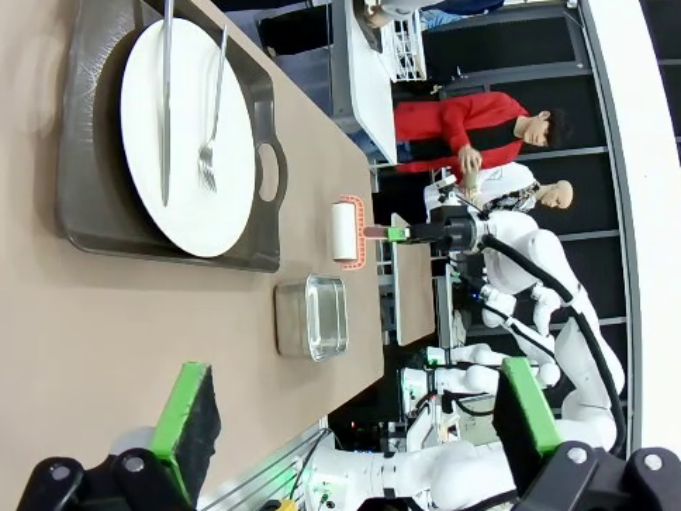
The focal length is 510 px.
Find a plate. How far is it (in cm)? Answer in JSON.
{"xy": [203, 221], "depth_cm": 52.5}
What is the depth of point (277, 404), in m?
0.69
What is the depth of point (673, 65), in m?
3.78
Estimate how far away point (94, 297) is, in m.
0.38
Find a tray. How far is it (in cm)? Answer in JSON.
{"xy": [103, 218], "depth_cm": 39.9}
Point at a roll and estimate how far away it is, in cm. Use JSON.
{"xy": [344, 211], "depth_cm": 89.4}
